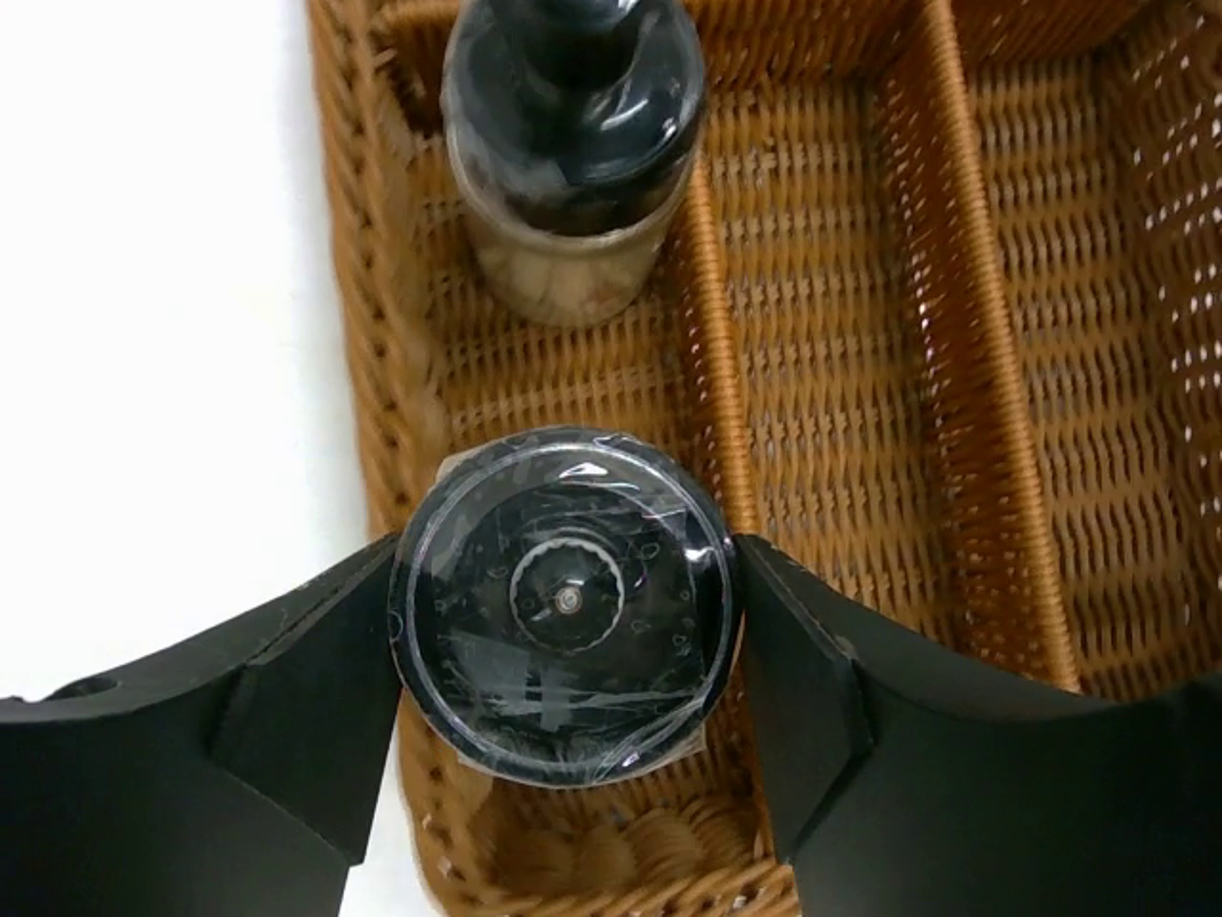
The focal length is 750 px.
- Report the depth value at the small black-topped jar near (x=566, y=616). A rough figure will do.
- Close to 5 in.
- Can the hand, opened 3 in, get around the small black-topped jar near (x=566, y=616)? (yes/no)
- yes
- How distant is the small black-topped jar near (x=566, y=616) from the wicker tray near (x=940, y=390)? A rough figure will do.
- Looks like 7 in.
